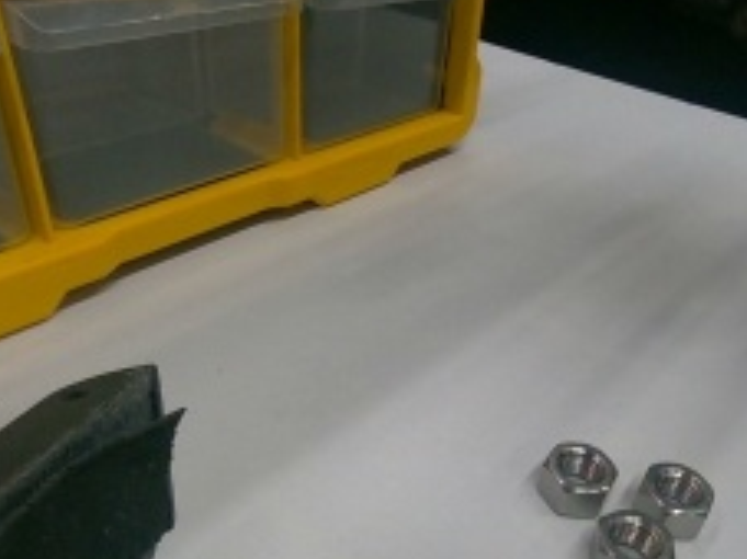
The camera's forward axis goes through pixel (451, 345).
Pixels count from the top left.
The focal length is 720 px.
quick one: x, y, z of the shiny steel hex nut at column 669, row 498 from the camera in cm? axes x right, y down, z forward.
(6.6, 4.6, 21.4)

